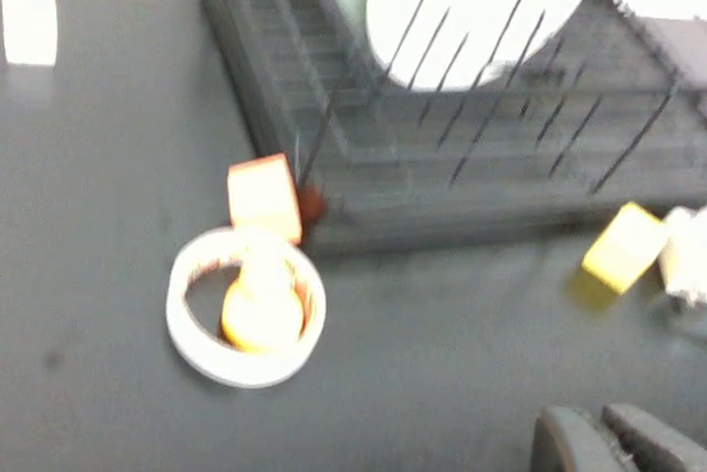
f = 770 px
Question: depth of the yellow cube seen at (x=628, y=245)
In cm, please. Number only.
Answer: 54.6

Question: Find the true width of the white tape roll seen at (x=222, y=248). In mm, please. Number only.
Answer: 93

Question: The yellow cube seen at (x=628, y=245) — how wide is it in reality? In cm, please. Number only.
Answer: 3.9

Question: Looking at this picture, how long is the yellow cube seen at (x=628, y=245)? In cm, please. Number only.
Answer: 5.7

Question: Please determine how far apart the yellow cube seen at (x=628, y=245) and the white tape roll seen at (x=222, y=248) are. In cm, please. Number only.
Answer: 28.5

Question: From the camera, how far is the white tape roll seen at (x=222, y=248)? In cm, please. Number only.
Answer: 49.0

